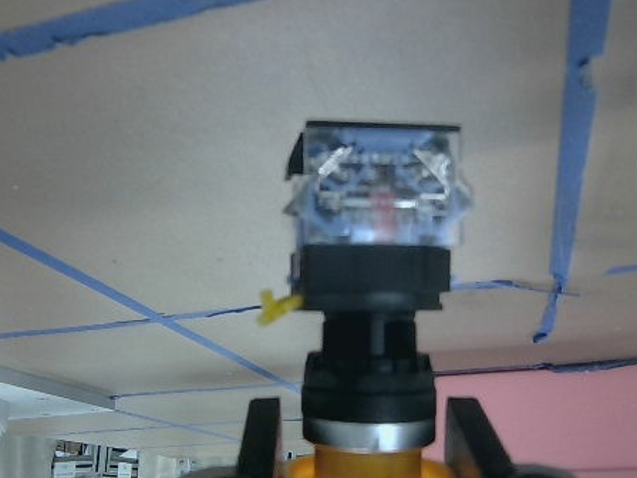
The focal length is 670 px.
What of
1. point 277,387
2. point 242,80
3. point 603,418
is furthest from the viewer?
point 277,387

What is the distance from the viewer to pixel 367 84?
0.197 m

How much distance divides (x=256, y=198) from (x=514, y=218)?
11.0 cm

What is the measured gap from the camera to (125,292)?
36.8 cm

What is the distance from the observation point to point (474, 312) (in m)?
0.416

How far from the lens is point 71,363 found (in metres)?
0.524

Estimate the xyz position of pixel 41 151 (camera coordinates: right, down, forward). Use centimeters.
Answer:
(-9.4, -3.0, 22.7)

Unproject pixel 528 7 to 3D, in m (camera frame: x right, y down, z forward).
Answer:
(0.053, -0.058, 0.169)

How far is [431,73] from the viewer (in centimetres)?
19.2

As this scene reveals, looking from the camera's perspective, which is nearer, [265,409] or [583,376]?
[265,409]

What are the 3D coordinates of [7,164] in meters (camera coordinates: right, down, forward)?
(-0.110, -0.026, 0.235)

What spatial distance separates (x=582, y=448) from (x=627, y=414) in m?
0.047

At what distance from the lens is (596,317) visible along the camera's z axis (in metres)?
0.431

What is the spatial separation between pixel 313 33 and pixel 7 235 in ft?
0.610

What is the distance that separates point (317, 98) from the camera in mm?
203

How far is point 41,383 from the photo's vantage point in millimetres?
573

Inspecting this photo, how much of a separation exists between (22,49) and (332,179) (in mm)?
105

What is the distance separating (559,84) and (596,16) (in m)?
0.028

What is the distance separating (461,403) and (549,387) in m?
0.462

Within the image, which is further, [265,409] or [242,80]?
[242,80]

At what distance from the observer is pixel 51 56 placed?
0.183 meters

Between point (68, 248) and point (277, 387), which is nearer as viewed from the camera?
point (68, 248)

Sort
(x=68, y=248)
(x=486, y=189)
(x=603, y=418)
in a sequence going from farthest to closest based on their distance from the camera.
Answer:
1. (x=603, y=418)
2. (x=68, y=248)
3. (x=486, y=189)
